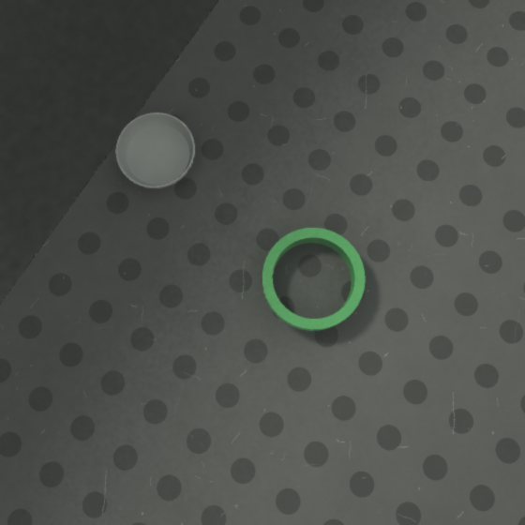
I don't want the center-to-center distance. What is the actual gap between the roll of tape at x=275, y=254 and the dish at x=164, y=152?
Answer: about 112 mm
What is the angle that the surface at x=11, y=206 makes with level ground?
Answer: about 90°
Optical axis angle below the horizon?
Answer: about 80°
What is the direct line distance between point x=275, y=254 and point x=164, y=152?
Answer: about 155 mm
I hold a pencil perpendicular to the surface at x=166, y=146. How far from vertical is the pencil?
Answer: about 0°
